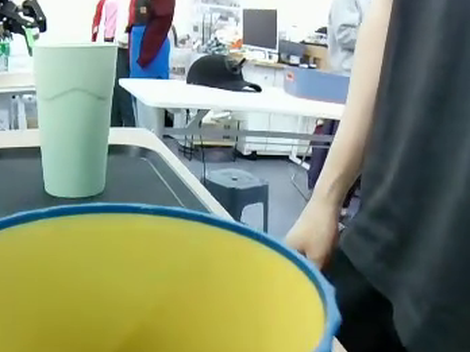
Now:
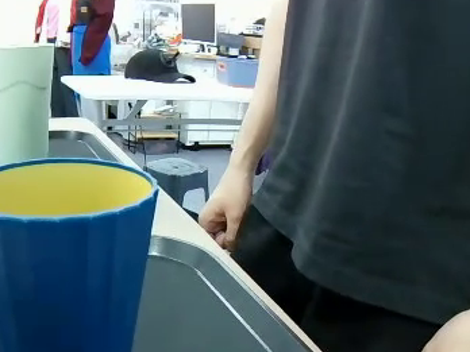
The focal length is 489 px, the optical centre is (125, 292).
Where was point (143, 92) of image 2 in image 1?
[205, 100]
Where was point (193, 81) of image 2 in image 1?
[259, 90]
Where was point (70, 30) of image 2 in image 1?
[128, 30]
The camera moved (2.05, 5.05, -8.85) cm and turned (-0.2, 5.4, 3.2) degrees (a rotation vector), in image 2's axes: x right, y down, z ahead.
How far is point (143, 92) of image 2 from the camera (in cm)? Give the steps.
Same point in image 1: (205, 100)
Lens distortion: too large to triangulate
Depth by eye ≈ 136.8 cm
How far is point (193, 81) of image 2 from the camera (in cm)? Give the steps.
Same point in image 1: (259, 90)
Lens distortion: too large to triangulate
Depth by eye ≈ 163.2 cm
